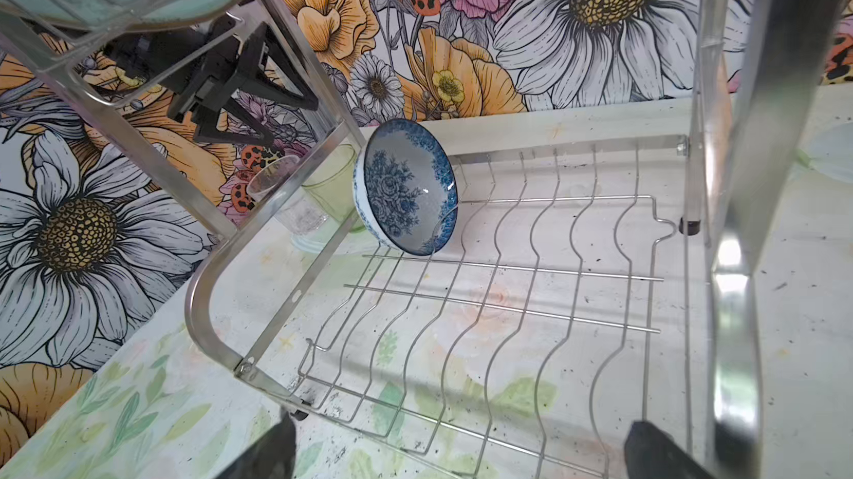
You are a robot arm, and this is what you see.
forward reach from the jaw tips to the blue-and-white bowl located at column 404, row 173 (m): 0.293
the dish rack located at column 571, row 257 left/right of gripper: right
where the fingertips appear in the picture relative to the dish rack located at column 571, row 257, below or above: below
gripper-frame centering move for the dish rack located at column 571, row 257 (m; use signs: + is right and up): [0.109, -0.072]
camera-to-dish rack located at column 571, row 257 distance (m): 0.330
